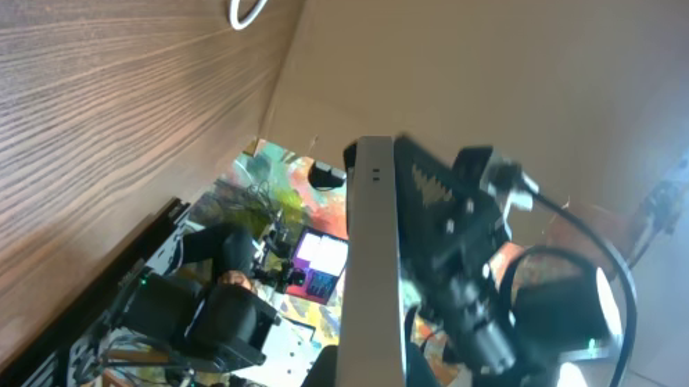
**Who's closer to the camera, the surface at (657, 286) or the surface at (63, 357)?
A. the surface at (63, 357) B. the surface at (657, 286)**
A

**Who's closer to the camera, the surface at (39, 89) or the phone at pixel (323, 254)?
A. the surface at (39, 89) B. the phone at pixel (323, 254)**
A

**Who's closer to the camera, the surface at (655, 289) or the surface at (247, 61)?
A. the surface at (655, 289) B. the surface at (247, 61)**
B

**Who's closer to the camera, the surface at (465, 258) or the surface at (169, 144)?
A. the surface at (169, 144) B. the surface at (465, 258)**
B

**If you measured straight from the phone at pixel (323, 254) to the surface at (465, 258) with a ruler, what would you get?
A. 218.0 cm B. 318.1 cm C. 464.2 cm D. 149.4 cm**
A

